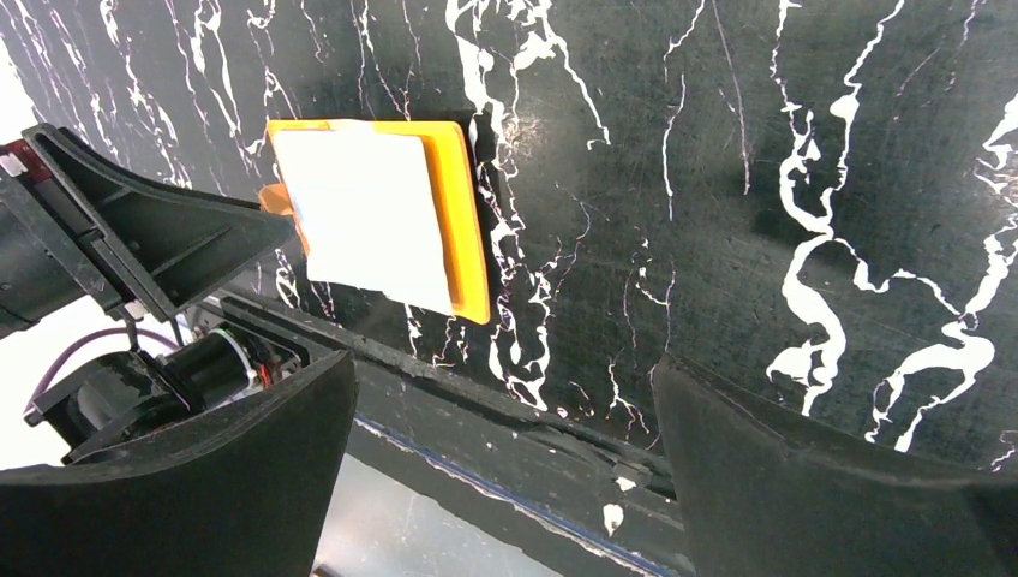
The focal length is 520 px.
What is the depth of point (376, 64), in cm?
25.3
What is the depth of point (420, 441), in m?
0.40
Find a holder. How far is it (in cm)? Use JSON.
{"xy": [373, 221], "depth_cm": 28.3}
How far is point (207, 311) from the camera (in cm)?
51.1
